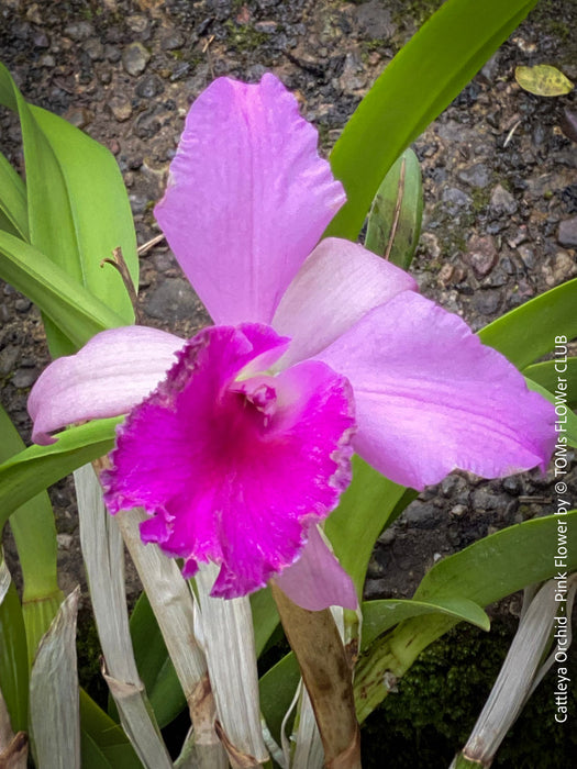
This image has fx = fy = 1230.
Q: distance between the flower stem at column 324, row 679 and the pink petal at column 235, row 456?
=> 0.093m
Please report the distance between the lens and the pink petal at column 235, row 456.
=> 0.292m
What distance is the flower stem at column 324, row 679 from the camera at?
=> 0.351m
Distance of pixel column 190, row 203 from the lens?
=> 0.294m
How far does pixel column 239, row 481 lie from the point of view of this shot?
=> 0.290m
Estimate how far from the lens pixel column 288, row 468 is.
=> 0.291m
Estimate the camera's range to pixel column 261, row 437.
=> 0.295m
